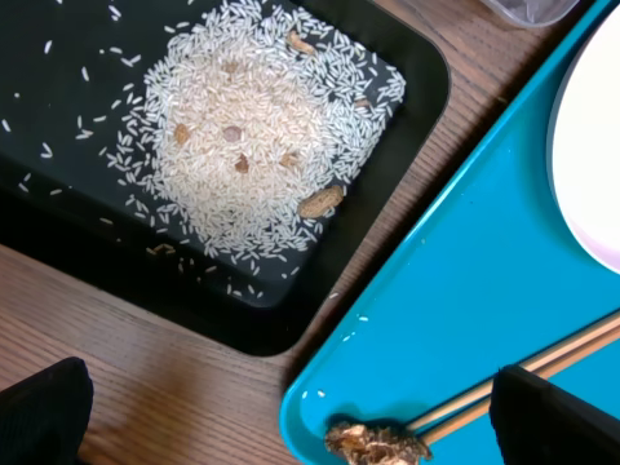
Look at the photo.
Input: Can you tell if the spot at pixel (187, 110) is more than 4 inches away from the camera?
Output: Yep.
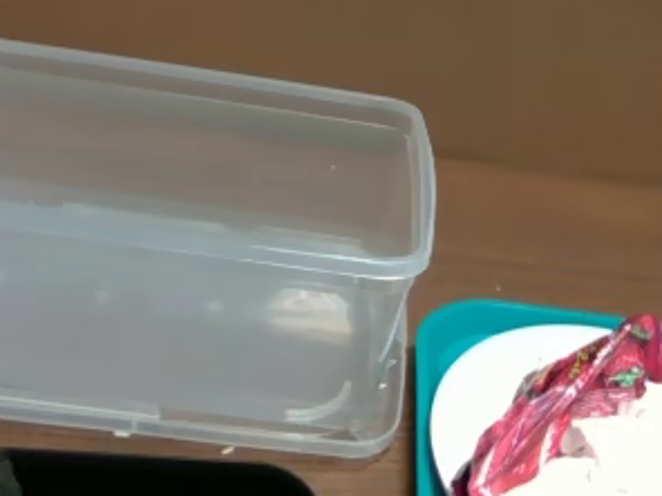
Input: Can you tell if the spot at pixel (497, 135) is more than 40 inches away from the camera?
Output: Nope.
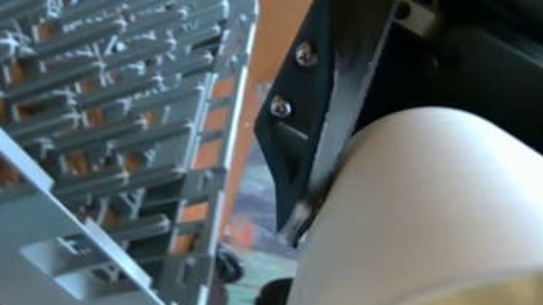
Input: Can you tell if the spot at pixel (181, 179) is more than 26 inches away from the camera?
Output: Nope.
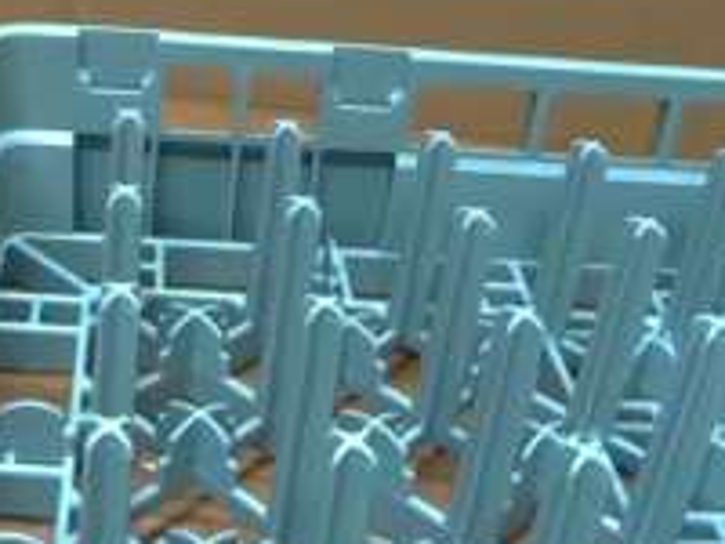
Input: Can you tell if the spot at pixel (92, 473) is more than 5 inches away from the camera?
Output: Yep.
